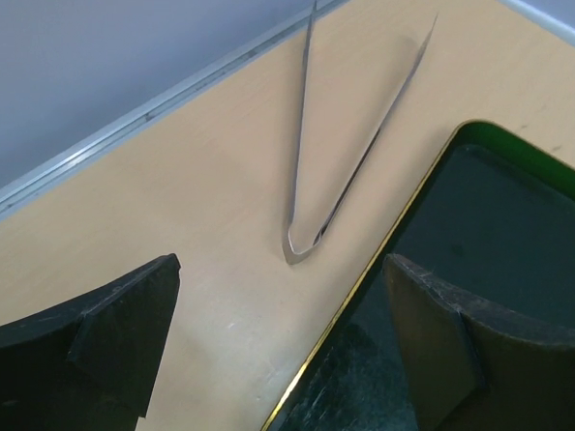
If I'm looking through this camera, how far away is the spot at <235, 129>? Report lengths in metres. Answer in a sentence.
The z-distance from the camera to the spot at <235, 129> is 0.300 metres.
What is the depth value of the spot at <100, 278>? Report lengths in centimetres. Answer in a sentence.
The estimated depth of the spot at <100, 278> from the camera is 23.3 centimetres.
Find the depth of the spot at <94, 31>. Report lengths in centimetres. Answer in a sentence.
Relative to the camera, the spot at <94, 31> sits at a depth of 27.1 centimetres.
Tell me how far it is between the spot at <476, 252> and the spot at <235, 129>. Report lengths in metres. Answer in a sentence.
The distance of the spot at <476, 252> from the spot at <235, 129> is about 0.205 metres.
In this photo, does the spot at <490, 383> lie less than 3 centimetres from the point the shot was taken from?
No.
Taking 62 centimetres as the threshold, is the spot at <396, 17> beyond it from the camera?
No.
